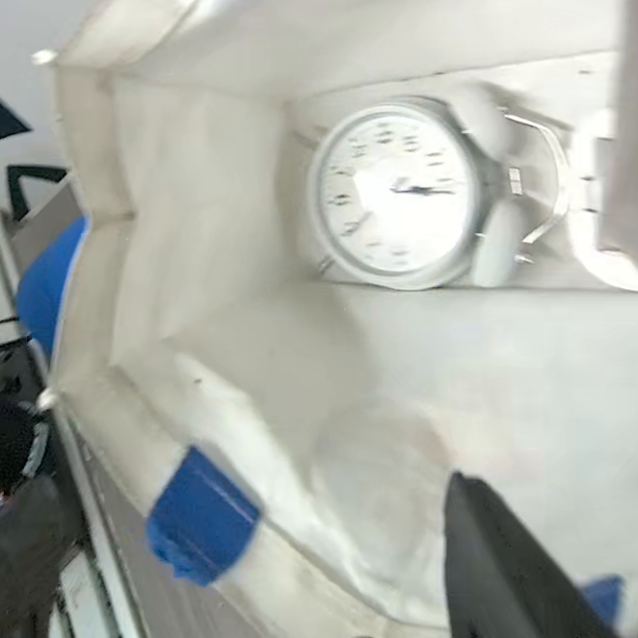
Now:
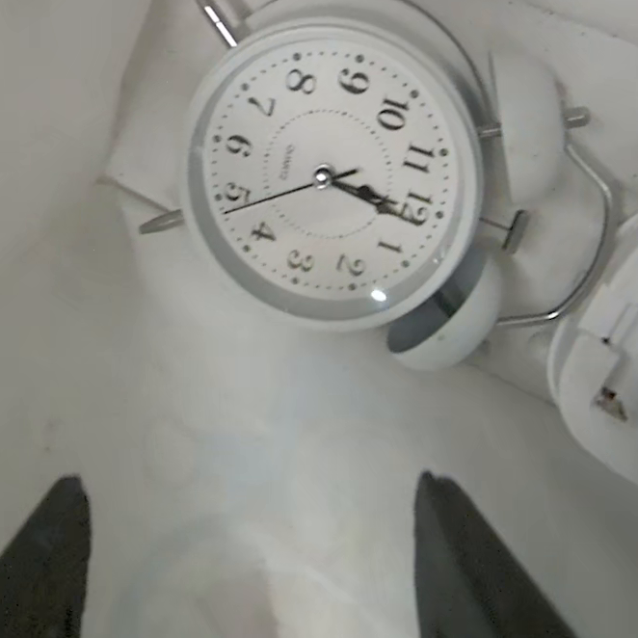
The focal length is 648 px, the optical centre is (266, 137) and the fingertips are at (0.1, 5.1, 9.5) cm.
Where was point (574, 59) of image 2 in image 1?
[512, 76]
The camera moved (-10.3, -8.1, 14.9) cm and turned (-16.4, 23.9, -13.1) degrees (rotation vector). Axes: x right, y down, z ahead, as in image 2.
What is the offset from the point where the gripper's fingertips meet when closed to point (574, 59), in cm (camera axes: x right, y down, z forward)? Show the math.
Match in image 1: (512, 76)
Lens distortion: small
Without the rotation = (512, 76) rotated by (16.4, -23.9, 13.1) degrees = (266, -83)
Shift in x = 266 - 574 = -308 px
Pixels from centre = 266 - 266 = 0 px
Depth = (focal length * move right - pixels from centre * move ahead) / shift = (648 * (-10.3) - 0 * 14.9) / (-308) = (-6674.4 - 0) / (-308) = -6674.4 / (-308) = 21.7 cm
Right of the camera = (x - centre x) * depth / focal length = (574 - 266) * 21.7 / 648 = 10.3 cm
Down from the camera = (y - centre y) * depth / focal length = (59 - 137) * 21.7 / 648 = -2.6 cm
From the fingertips = (right, down, depth) - fingertips = (10.3, -2.6, 21.7) - (0.1, 5.1, 9.5) = (10.2, -7.7, 12.2) cm
If I closed now, would that point be between the fingertips? no
